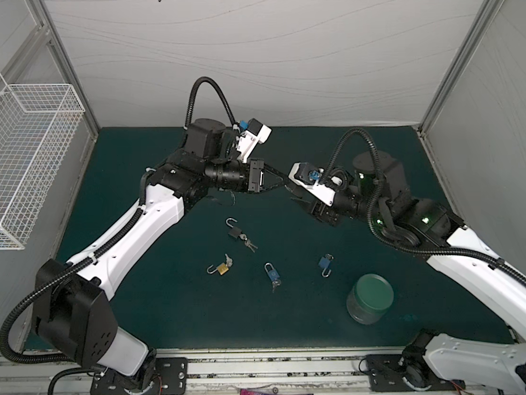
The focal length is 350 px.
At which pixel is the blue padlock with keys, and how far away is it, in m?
(274, 276), 0.894 m
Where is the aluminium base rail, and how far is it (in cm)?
(209, 371), 76.4 cm
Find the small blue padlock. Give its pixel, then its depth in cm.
(324, 262), 92.3 cm
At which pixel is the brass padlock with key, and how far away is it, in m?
(224, 268), 0.906 m
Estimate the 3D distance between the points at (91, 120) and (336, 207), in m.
0.943
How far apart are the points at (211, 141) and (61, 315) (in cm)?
33.5
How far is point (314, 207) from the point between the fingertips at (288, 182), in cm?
9.5
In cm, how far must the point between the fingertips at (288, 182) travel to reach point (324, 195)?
11.0
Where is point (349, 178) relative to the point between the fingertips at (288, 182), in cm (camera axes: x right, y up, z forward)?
10.8, 1.3, -6.0
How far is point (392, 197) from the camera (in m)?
0.519
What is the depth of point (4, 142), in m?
0.760
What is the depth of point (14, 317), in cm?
39.7
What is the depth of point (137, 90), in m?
1.073
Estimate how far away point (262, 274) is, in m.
0.899
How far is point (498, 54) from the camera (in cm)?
93.2
